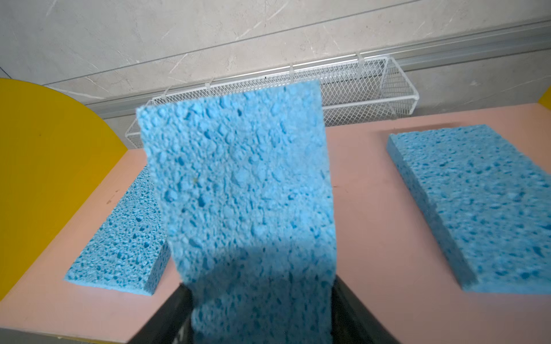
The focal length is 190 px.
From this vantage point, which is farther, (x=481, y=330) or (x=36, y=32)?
(x=36, y=32)

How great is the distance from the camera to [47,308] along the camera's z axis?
149 millimetres

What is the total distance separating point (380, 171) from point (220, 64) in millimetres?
317

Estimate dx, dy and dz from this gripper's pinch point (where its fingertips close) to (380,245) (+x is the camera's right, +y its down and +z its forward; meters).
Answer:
(0.081, -0.004, 0.038)

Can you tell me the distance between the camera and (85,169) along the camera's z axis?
23.0 centimetres

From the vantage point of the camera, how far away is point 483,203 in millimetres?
122

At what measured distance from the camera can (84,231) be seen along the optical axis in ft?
0.642

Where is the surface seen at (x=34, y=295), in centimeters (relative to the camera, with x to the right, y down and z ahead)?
(-18.9, 9.5, 15.8)

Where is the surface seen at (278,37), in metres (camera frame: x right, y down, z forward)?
(0.025, -0.206, 0.316)

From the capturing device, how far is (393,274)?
0.392ft

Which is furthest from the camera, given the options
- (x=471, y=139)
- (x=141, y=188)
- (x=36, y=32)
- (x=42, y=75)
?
(x=42, y=75)

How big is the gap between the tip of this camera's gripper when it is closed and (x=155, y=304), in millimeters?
93

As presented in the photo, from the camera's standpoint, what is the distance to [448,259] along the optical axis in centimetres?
11.8

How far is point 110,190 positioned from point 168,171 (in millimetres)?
219

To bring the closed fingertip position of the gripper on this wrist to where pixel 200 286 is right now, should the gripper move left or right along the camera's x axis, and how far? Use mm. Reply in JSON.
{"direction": "left", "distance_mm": 24}

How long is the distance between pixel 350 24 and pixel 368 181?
10.02 inches

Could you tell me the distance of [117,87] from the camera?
406 mm

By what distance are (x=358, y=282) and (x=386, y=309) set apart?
1.7 cm

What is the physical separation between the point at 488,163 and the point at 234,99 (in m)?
0.188

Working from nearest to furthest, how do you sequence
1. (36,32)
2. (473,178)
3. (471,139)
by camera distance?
1. (473,178)
2. (471,139)
3. (36,32)

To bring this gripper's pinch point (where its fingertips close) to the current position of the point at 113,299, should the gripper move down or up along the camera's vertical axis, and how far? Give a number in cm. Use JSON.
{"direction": "down", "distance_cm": 3.9}

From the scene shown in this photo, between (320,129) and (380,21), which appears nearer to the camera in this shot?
(320,129)

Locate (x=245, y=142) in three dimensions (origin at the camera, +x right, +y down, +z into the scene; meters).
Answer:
(-0.007, -0.010, 0.072)

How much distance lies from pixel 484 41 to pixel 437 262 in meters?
0.339

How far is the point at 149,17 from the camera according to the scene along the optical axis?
317 millimetres

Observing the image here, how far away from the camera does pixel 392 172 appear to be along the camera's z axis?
0.170 metres

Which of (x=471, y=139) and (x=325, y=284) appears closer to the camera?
(x=325, y=284)
